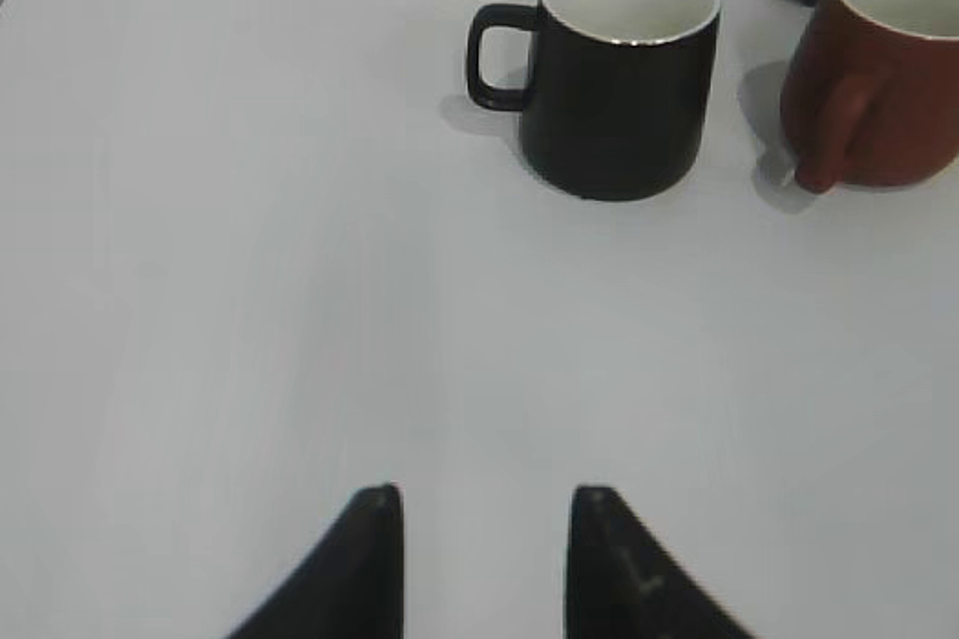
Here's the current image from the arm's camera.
* **the handle located at column 843, row 112 horizontal side vs hand:** right
* **Up/down (gripper camera) from the tool axis to the handle located at column 843, row 112:** up
* **measured fingertip distance to the black cup located at column 623, row 20:** 38 cm
* **remaining end effector advance to the handle located at column 843, row 112:** 30 cm
